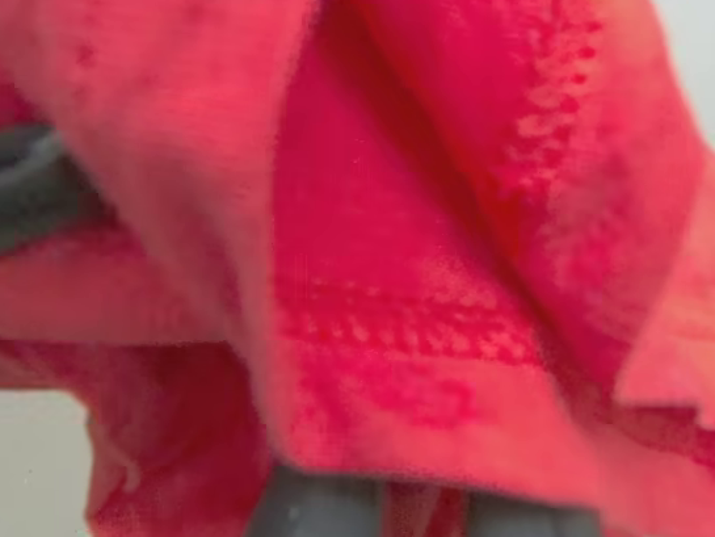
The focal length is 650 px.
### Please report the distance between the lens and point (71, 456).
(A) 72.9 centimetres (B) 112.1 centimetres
A

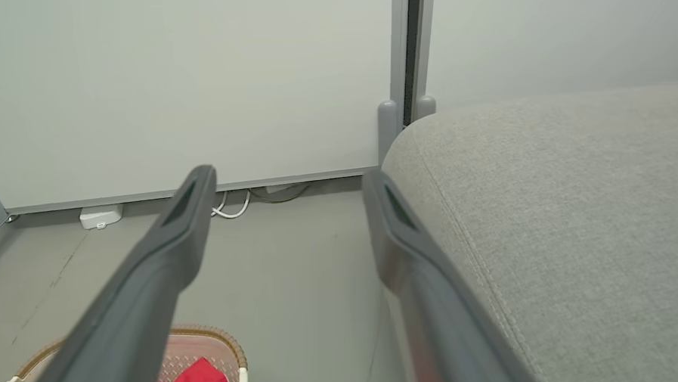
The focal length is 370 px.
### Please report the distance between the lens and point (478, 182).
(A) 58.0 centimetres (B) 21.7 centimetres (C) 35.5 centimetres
C

